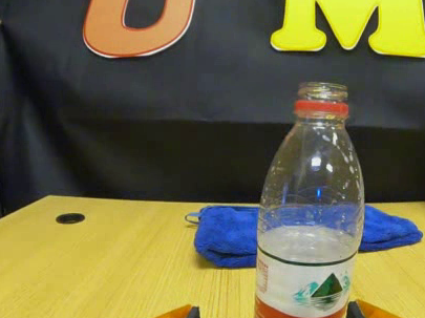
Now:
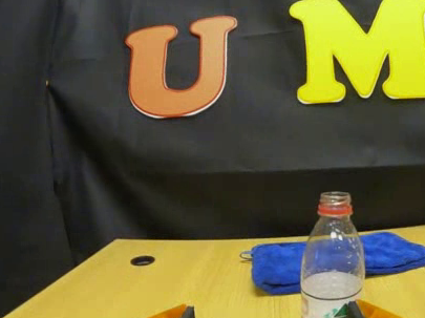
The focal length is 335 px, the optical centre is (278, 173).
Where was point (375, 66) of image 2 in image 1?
[362, 17]
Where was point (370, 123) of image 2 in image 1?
[351, 77]
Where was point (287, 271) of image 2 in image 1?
[240, 237]
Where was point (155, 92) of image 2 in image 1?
[111, 31]
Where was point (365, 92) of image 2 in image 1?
[348, 44]
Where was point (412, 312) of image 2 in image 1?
[401, 299]
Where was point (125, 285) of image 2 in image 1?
[45, 246]
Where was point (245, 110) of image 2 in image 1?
[208, 53]
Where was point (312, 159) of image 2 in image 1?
[280, 112]
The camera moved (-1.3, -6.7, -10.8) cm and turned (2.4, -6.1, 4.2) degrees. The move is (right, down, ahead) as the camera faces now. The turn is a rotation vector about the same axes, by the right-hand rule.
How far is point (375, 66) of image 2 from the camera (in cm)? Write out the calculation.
Same point in image 1: (362, 17)
Lens distortion: too large to triangulate
Estimated depth ≈ 67.3 cm
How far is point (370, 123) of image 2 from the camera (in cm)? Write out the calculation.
Same point in image 1: (351, 77)
Lens distortion: too large to triangulate
Estimated depth ≈ 68.6 cm
